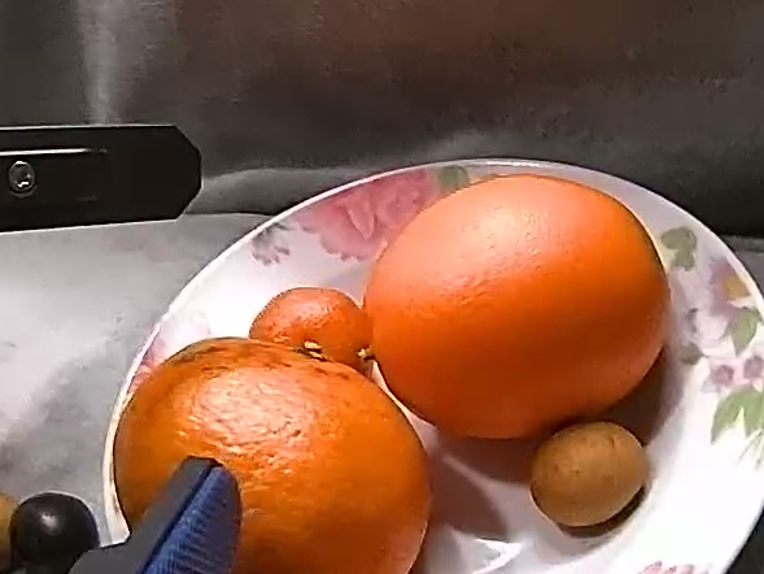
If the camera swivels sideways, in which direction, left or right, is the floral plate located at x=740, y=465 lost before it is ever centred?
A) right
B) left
B)
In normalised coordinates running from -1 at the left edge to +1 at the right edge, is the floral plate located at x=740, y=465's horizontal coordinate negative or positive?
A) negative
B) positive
B)
